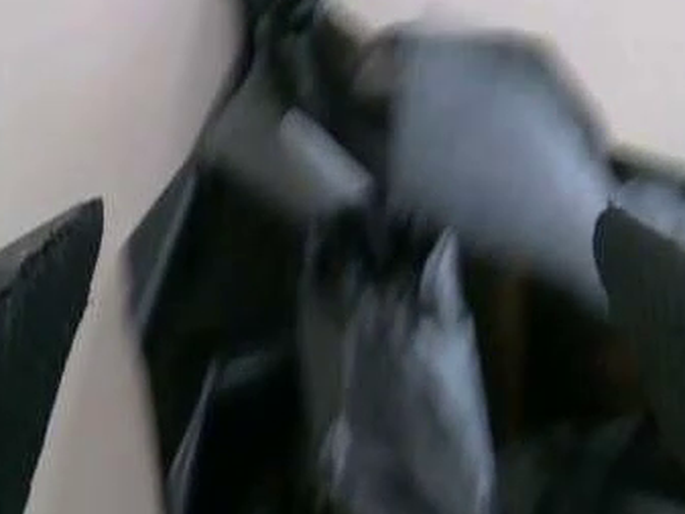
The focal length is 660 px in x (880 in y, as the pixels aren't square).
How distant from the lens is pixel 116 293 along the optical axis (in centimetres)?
42.8

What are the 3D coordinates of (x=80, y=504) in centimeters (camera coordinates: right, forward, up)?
(-17.8, 43.8, -12.7)

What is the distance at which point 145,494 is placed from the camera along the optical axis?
1.518 feet

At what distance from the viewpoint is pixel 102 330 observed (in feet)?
1.397

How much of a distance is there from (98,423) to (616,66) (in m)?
0.523

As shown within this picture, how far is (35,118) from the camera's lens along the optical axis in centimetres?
38.4

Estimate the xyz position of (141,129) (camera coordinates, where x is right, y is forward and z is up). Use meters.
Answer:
(-0.130, 0.417, 0.062)

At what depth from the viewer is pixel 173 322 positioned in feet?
1.257

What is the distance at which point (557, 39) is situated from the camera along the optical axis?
59.5 centimetres

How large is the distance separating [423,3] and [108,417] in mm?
330

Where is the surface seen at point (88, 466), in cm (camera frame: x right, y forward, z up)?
(-17.2, 43.7, -10.7)

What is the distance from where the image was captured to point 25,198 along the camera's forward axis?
38.8cm

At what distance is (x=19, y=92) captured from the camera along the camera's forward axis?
377 millimetres

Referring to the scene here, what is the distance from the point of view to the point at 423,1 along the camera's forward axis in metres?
0.515

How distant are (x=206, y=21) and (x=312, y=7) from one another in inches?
2.82
